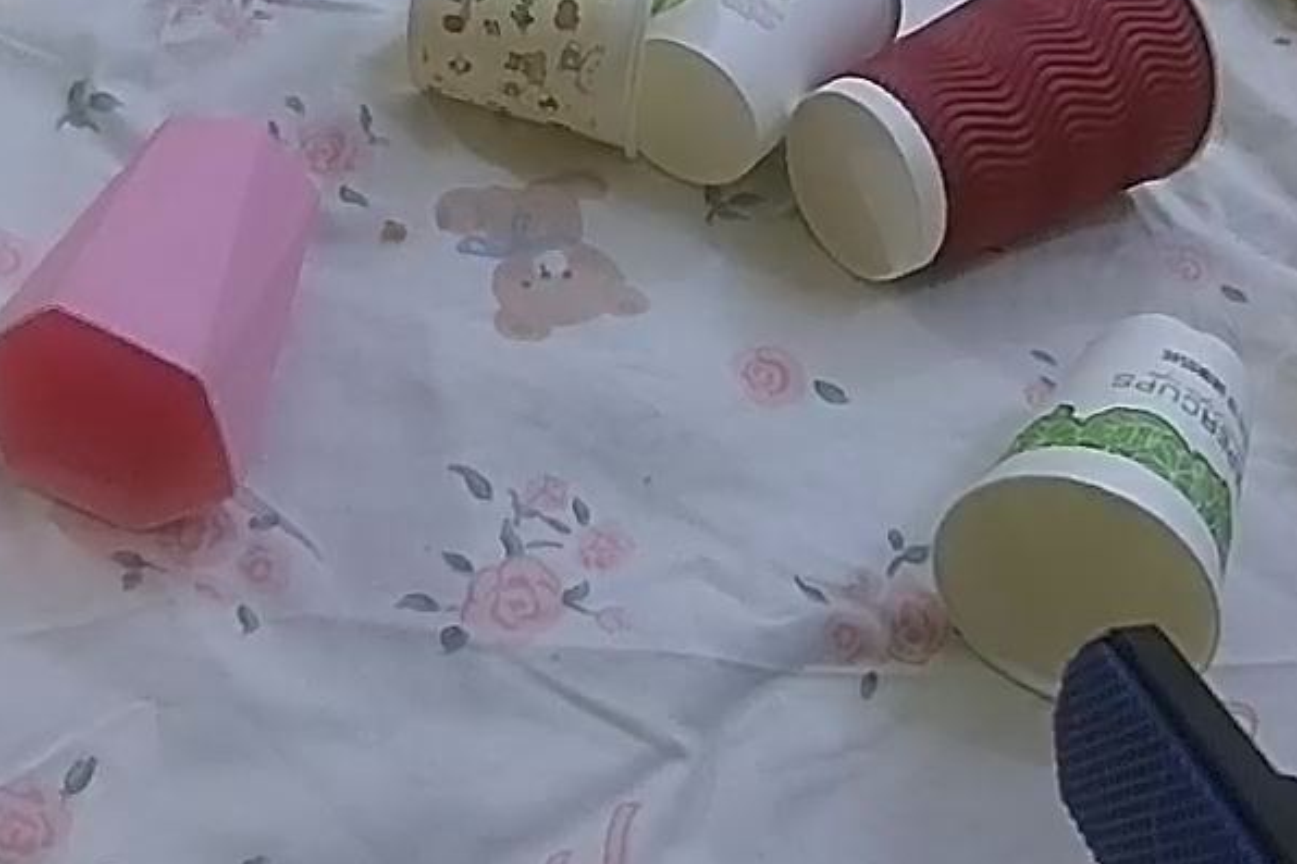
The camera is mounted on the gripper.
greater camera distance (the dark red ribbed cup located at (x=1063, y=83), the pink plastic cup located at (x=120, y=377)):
The dark red ribbed cup.
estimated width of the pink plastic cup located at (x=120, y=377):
6 cm.
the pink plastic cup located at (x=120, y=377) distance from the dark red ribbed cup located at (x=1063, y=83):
27 cm.
